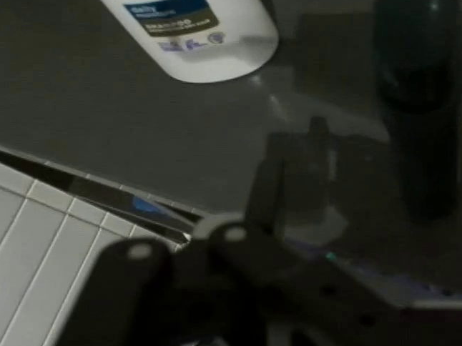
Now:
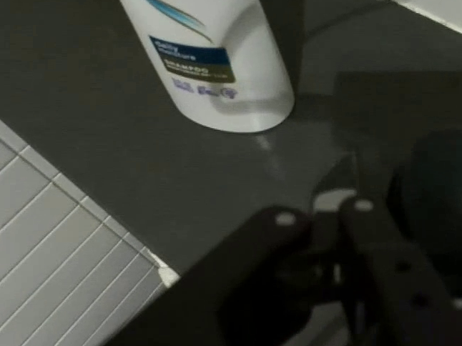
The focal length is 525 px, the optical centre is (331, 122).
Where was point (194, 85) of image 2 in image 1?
[181, 41]
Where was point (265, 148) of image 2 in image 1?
[266, 82]
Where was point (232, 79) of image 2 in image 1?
[215, 22]
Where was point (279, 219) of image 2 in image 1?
on the gripper
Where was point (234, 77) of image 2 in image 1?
[217, 19]
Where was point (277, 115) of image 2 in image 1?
[268, 48]
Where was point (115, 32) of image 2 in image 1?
[82, 30]
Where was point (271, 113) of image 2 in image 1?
[261, 47]
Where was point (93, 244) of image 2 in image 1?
hidden
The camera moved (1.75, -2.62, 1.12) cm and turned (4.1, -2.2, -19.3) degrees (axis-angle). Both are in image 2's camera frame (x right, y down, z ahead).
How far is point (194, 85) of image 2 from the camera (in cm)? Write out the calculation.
Match in image 1: (181, 41)
Lens distortion: small
Without the rotation = (181, 41) rotated by (-4.1, 2.2, 19.3) degrees = (232, 38)
Shift in y = 38 − 85 = -47 px
Pixels from centre = 38 − 122 = -84 px
Depth = (focal length × move down − pixels from centre × move ahead) / shift = (525 × (-2.62) − (-84) × 1.12) / (-47) = (-1375.5 − (-94.08)) / (-47) = -1281.42 / (-47) = 27.3 cm
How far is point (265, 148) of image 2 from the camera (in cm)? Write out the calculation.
Match in image 1: (266, 82)
Lens distortion: small
Without the rotation = (266, 82) rotated by (-4.1, 2.2, 19.3) degrees = (297, 103)
Shift in y = 103 − 148 = -45 px
Pixels from centre = 103 − 122 = -19 px
Depth = (focal length × move down − pixels from centre × move ahead) / shift = (525 × (-2.62) − (-19) × 1.12) / (-45) = (-1375.5 − (-21.28)) / (-45) = -1354.22 / (-45) = 30.1 cm
